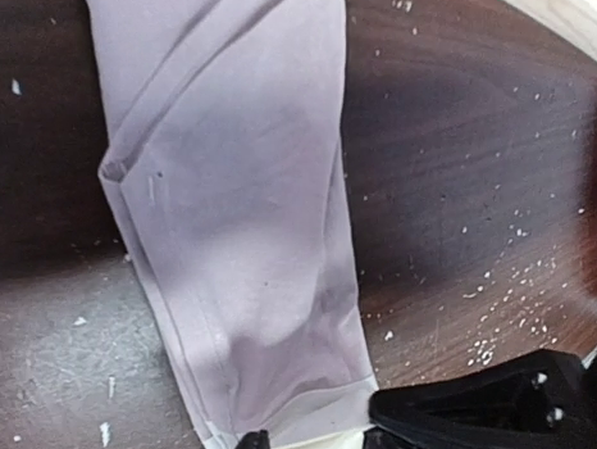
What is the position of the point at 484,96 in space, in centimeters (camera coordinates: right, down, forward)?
(10.4, -7.2, 21.8)

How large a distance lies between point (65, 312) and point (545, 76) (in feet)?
0.996

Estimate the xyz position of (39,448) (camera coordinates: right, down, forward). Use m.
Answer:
(-0.104, 0.088, 0.134)

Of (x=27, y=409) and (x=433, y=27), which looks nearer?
(x=27, y=409)

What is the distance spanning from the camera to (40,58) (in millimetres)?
115

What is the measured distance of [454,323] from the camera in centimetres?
24.1

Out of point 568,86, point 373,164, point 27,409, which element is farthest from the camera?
point 568,86

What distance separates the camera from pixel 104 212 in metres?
0.135

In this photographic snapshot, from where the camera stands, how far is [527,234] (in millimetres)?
266

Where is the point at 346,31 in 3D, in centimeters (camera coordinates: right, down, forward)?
(2.0, -8.1, 16.8)

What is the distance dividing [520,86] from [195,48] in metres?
0.203

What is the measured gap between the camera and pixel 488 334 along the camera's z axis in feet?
0.868

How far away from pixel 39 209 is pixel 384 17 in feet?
0.526

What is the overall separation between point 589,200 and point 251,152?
316mm

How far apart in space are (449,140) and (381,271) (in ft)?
0.249

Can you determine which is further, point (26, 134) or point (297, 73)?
point (297, 73)

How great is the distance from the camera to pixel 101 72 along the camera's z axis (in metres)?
0.124

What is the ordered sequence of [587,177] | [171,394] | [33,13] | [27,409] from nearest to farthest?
[33,13] < [27,409] < [171,394] < [587,177]

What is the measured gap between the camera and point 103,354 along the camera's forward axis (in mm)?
143

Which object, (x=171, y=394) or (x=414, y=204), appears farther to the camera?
(x=414, y=204)

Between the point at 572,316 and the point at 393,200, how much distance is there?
0.894 ft

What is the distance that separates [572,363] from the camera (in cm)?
13.2

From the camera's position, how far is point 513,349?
0.288m
